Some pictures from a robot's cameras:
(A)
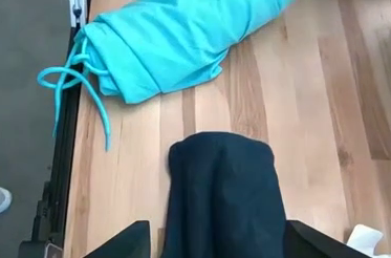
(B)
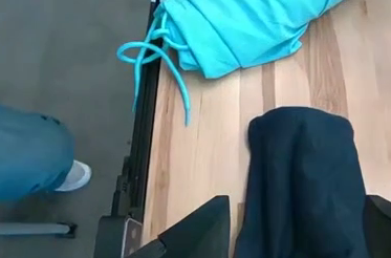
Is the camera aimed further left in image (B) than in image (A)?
Yes.

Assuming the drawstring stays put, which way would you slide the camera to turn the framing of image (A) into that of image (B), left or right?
Left.

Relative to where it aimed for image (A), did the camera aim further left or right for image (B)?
Left.

